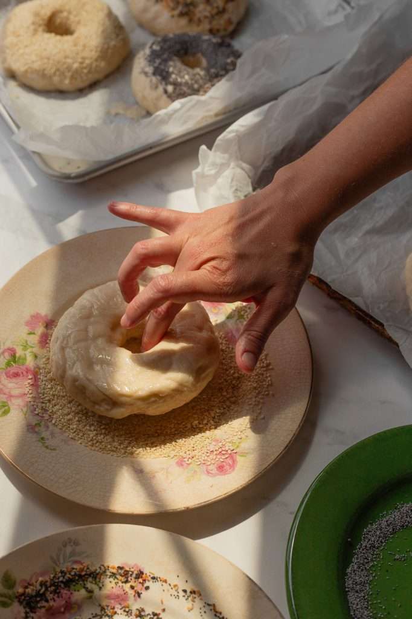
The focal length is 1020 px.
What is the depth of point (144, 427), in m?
0.634
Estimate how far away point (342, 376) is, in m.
0.679
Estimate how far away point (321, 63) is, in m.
0.803
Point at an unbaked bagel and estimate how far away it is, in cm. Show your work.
Pixel: (128, 368)
Edges: (50, 347), (215, 367)
Span in the image = √((215 - 50)² + (367 - 347)²) = 166 px
True span ≈ 10.3 cm
Depth = focal length × true span / span in the image = 1020 × 10.3 / 166 = 63.3 cm
